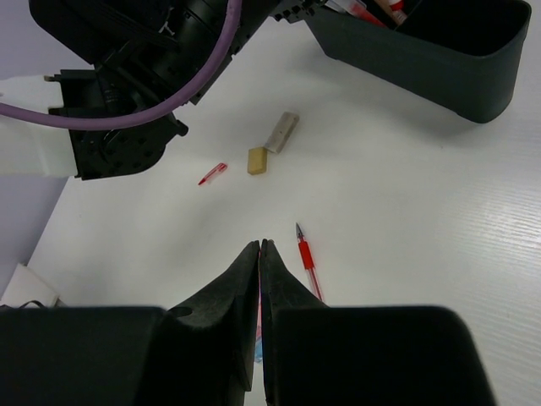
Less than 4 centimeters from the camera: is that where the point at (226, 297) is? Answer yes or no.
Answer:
no
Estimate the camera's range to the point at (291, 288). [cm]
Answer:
9.3 centimeters
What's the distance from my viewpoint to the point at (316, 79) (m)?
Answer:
0.433 meters
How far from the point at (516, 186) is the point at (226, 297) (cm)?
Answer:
29.8 centimeters
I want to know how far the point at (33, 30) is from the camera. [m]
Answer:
0.599 meters
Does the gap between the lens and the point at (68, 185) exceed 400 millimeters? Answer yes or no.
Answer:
yes
